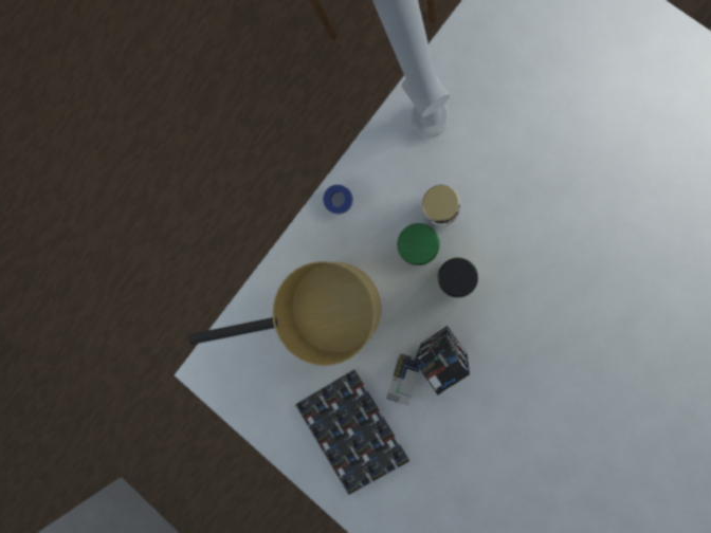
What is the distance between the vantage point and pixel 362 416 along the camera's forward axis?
1.118 m

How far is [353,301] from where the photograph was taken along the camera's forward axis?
1.120m

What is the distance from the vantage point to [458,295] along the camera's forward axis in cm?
97.7

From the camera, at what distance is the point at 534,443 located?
1.064 metres

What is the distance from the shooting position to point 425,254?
1.060 metres

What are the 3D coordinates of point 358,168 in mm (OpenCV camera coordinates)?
(6, -204, 1116)

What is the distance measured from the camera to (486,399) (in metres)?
1.080

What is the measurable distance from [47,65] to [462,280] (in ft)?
7.202

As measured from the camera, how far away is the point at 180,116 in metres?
2.194

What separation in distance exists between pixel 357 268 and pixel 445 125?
33.5cm

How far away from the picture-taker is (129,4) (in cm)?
222.3

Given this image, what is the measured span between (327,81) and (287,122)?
0.721 ft

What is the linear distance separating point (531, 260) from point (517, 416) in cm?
31.2

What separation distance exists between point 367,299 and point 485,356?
264mm

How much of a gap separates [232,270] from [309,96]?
29.61 inches

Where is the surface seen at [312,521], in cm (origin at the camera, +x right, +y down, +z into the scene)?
(-17.0, 101.5, 213.2)

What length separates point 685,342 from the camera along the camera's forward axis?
1.010 m

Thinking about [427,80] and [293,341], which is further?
[293,341]

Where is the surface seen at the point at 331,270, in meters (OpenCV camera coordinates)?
(-0.050, 0.008, 1.128)

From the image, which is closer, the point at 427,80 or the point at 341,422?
the point at 427,80
